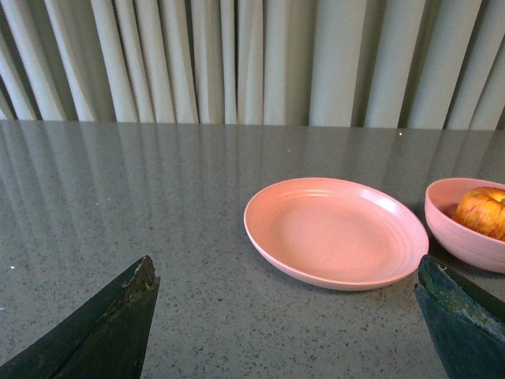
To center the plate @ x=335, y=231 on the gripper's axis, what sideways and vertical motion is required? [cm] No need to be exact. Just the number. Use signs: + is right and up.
9, -15
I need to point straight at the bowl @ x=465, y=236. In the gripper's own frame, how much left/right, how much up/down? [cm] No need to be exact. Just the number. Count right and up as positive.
18, -10
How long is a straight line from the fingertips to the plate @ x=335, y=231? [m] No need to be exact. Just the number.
0.28
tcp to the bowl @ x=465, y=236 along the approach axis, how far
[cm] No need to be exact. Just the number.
15
